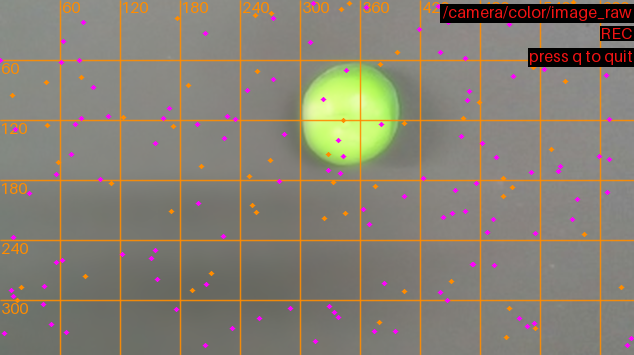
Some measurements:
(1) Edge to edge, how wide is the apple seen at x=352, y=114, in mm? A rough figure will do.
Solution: 75 mm.
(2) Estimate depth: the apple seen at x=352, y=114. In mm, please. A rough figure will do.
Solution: 498 mm.
